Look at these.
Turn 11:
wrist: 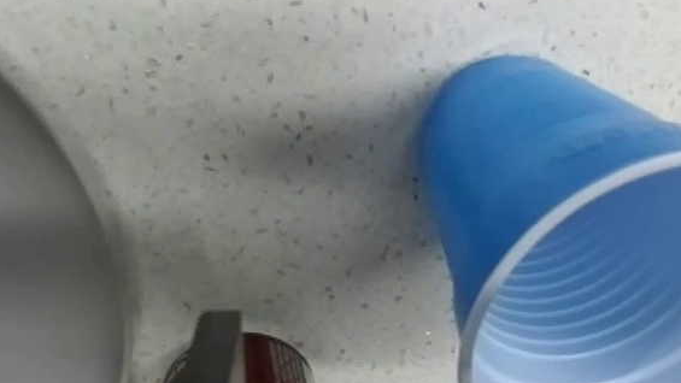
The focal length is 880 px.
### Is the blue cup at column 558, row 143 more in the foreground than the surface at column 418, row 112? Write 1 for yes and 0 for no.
1

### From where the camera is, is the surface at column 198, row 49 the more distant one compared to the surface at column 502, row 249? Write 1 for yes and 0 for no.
1

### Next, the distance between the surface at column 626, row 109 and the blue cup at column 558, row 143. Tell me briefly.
Around 1.1 in, point to point.

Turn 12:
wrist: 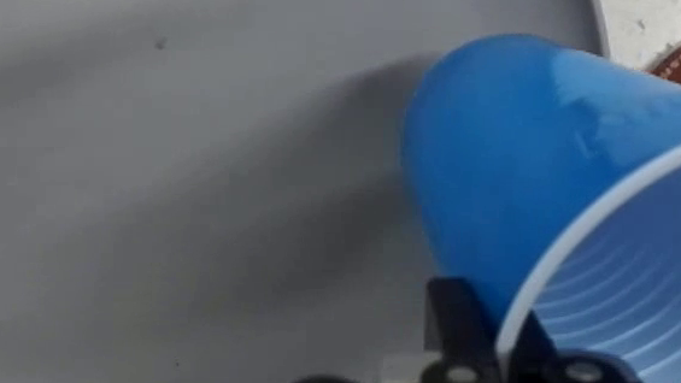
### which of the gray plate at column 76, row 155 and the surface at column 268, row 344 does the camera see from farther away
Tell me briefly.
The surface at column 268, row 344, I'd say.

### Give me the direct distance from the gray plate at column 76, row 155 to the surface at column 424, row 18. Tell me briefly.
That's roughly 4.7 in.

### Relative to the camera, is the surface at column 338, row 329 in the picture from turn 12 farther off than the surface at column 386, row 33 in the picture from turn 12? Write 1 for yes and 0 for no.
1

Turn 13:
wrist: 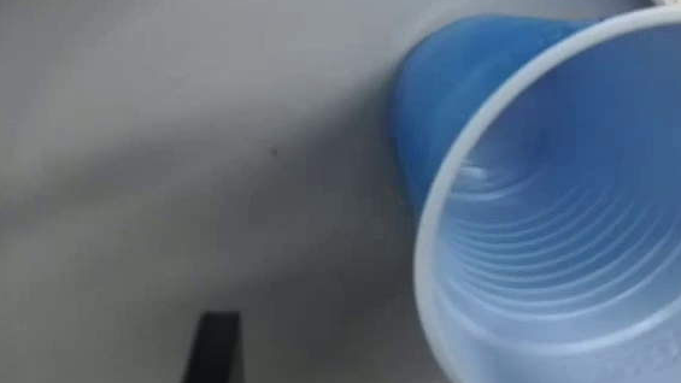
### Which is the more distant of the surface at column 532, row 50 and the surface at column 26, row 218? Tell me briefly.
Looks like the surface at column 26, row 218.

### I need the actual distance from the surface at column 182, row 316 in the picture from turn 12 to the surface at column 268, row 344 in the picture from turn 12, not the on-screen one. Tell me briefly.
It's about 1.4 in.

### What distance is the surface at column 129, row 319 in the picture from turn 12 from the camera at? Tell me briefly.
12.3 in.

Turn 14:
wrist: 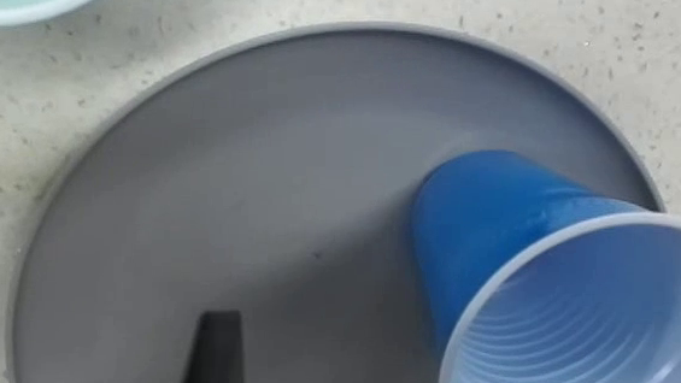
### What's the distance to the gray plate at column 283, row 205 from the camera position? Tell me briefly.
The gray plate at column 283, row 205 sits about 13.1 in away.

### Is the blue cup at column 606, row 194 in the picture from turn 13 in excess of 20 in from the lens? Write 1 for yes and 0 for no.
0

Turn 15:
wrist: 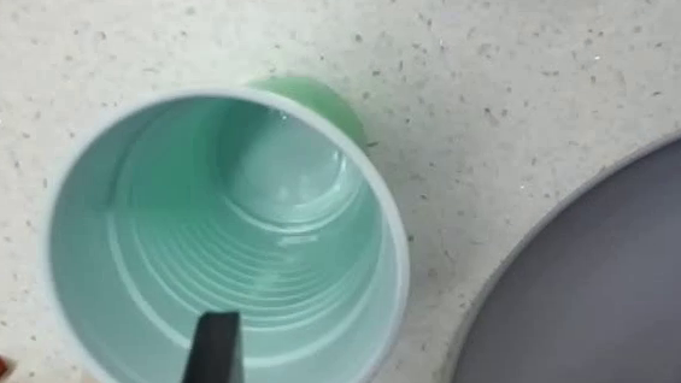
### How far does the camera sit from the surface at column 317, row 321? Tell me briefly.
Roughly 10.3 in from the viewpoint.

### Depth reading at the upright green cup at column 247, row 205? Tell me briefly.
13.0 in.

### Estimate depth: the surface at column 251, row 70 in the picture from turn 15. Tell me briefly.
The depth is 12.5 in.

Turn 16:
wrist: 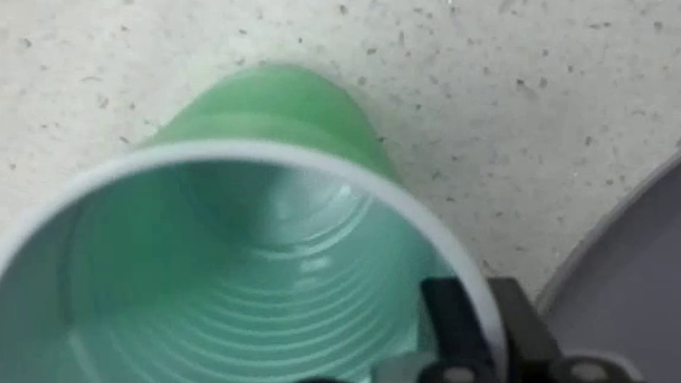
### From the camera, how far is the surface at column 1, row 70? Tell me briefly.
10.2 in, roughly.

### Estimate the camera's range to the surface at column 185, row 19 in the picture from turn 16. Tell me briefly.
I'd say 9.7 in.

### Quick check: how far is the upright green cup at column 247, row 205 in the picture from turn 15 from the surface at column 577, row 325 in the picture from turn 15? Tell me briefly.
They're about 5.2 in apart.

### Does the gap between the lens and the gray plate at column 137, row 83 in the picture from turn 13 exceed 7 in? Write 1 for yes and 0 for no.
1

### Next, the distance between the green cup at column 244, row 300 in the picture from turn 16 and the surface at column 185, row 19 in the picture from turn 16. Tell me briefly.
The distance is about 3.1 in.

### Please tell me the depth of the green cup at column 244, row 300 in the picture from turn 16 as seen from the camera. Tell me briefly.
9.3 in.

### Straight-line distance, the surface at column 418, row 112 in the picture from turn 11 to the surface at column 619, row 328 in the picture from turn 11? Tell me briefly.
I get 3.6 in.

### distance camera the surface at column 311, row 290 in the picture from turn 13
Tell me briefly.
11.7 in from the camera.

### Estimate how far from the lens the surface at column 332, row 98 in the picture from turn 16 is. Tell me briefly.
8.9 in from the camera.

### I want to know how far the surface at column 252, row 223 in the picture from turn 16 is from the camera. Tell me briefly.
I'd say 10.0 in.

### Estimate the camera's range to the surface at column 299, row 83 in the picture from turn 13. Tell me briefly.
It's about 10.7 in away.

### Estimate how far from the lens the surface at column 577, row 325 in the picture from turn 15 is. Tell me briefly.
Roughly 13.1 in.

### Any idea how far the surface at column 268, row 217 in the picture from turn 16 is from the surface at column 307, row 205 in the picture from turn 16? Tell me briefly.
Just about 0.5 in.

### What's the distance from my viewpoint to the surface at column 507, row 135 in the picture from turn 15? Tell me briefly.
Around 12.5 in.

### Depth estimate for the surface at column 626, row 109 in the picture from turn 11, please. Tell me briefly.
Roughly 8.6 in from the viewpoint.

